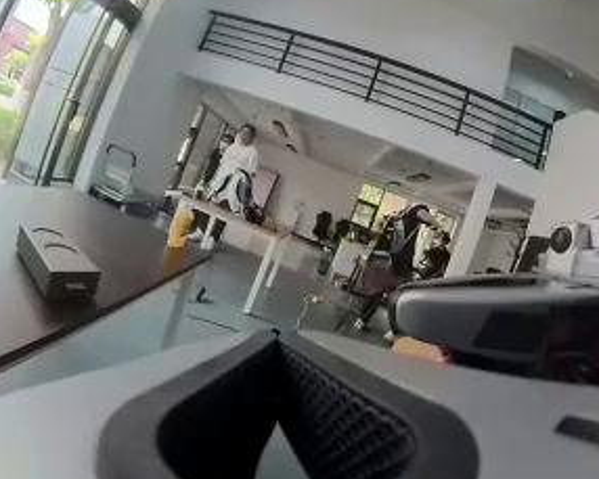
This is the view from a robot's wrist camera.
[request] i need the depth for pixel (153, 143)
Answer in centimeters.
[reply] The camera is 474.9 centimeters from pixel (153, 143).
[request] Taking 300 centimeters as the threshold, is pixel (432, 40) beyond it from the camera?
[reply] yes
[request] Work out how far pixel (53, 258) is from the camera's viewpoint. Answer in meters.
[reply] 0.574 meters, roughly.
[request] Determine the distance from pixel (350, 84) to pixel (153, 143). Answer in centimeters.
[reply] That's roughly 339.4 centimeters.
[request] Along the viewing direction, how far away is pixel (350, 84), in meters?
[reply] 4.547 meters from the camera.
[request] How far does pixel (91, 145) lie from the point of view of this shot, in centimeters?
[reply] It's about 362.3 centimeters away.
